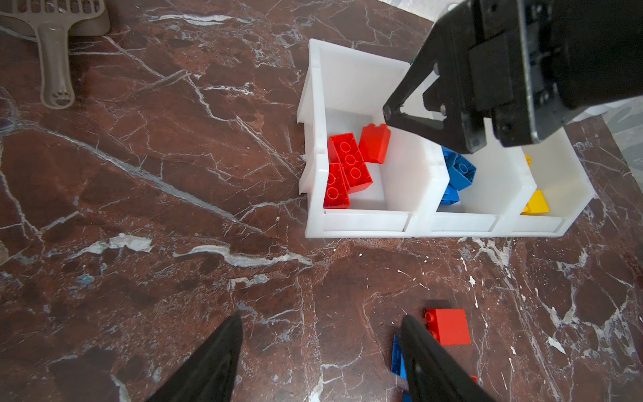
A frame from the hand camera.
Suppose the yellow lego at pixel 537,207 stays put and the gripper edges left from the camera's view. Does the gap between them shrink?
No
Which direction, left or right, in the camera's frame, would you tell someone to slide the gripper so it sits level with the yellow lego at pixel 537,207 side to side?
Right
